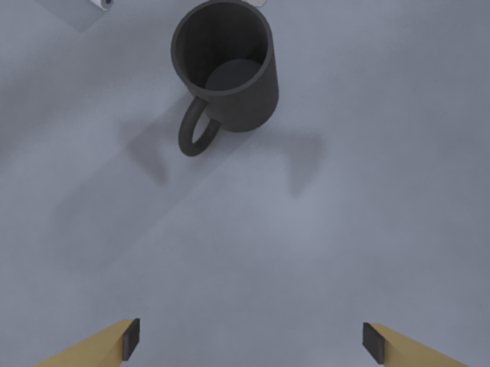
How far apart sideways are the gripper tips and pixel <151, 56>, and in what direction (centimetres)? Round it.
Best guess: 8 centimetres left.

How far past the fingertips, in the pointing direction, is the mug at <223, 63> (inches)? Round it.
Something like 7 inches.

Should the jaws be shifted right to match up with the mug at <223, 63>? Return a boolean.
false

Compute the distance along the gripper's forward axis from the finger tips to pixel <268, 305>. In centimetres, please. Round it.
14 centimetres in the pointing direction.

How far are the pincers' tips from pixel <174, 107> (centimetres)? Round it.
Close to 23 centimetres.

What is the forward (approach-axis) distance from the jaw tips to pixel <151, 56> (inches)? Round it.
Estimated 7 inches.

